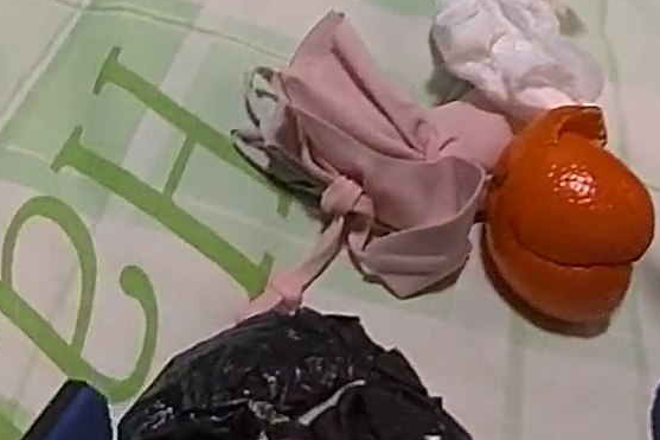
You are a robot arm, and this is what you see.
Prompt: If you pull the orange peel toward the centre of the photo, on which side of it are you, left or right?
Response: Left.

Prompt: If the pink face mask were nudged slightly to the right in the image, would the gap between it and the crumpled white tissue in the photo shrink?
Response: Yes.

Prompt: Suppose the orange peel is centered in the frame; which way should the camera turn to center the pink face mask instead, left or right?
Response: Left.

